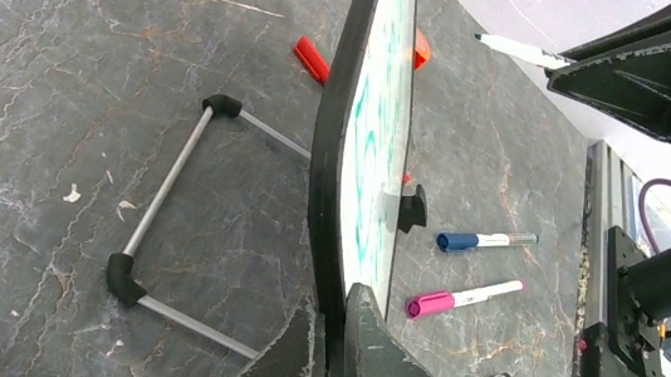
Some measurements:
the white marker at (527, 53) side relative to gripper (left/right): right
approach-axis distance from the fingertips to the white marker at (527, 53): 21.0 centimetres
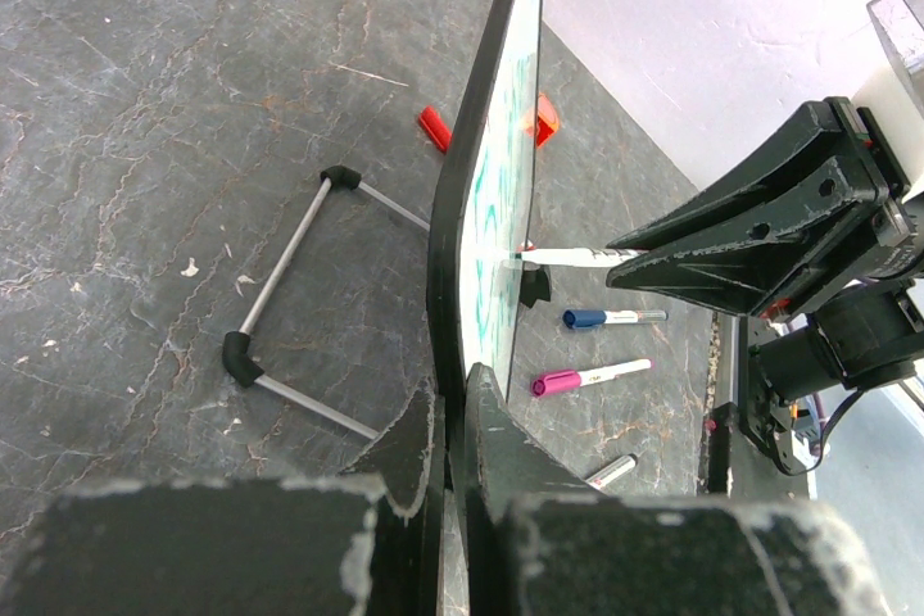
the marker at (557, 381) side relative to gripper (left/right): right
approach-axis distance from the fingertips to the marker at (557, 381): 11.5 centimetres
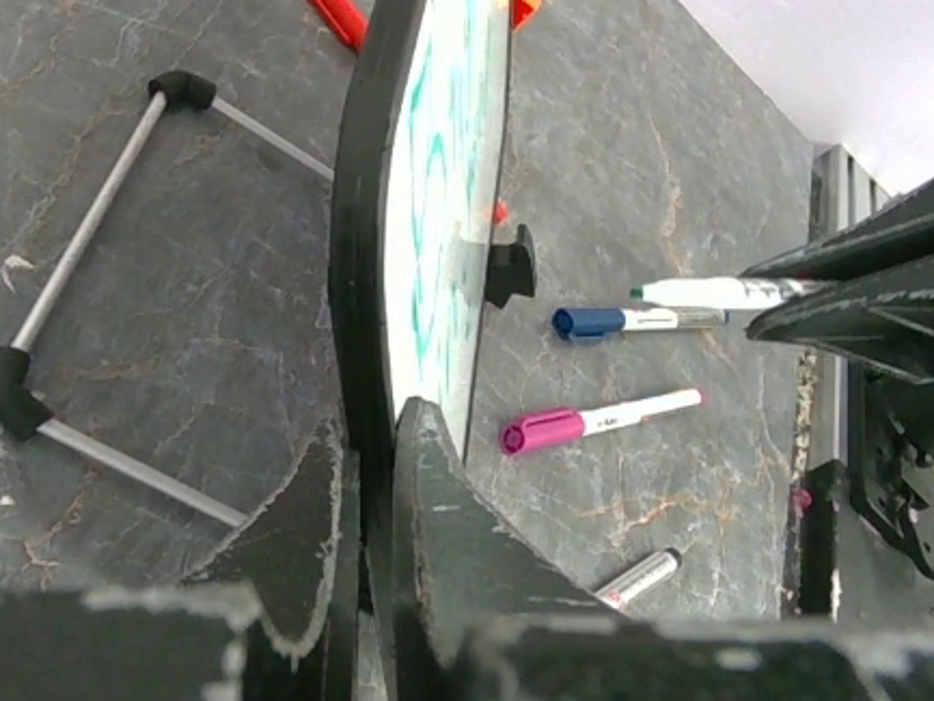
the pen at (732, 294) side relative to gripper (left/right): right
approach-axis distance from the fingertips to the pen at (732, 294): 11.1 centimetres
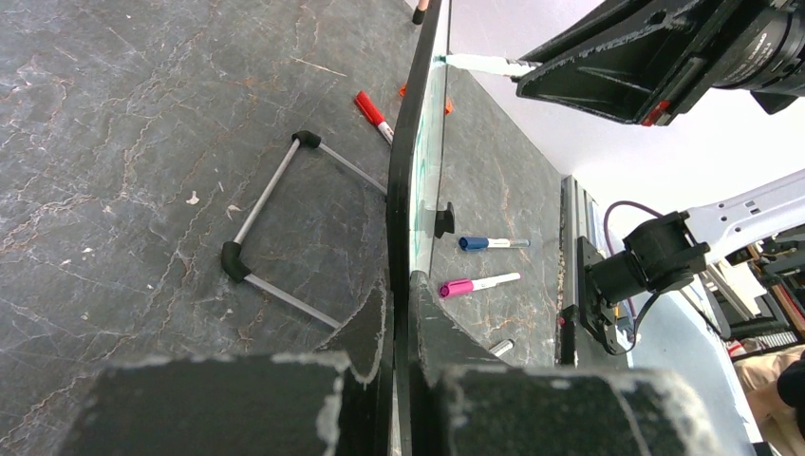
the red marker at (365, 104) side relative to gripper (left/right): left
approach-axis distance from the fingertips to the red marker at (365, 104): 29.7 centimetres
